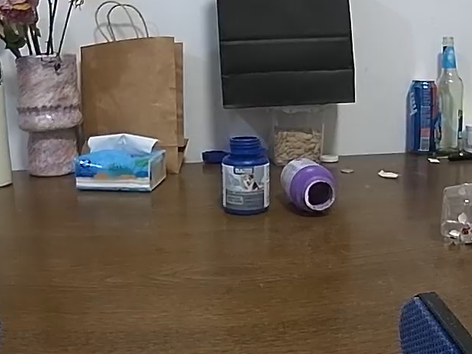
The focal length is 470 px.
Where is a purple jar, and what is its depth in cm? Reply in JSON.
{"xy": [306, 182], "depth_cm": 58.4}
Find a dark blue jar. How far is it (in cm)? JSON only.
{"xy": [246, 168], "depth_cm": 60.2}
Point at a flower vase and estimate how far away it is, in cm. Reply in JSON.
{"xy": [48, 95], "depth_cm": 85.1}
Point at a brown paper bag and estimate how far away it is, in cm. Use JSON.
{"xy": [130, 78], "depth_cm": 89.9}
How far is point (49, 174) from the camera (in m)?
0.892
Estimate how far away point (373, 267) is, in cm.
42.8
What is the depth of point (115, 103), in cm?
90.9
